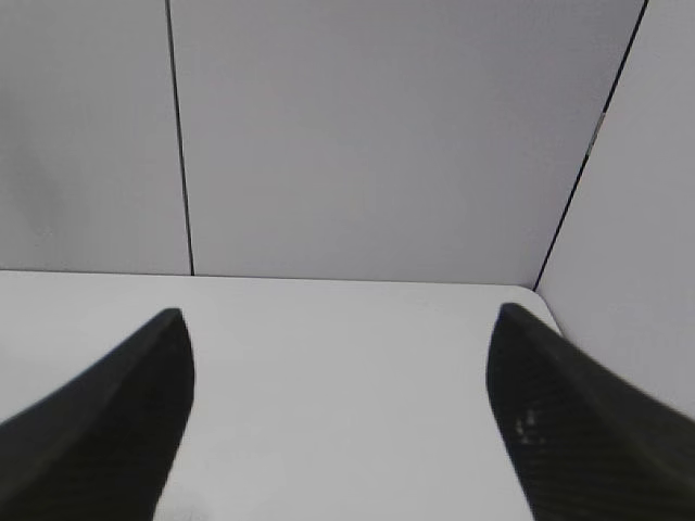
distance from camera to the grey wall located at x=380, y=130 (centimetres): 51
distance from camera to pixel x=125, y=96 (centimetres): 48
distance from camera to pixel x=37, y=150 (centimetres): 50
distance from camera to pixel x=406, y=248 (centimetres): 58
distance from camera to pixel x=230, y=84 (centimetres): 48
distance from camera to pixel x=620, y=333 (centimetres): 48
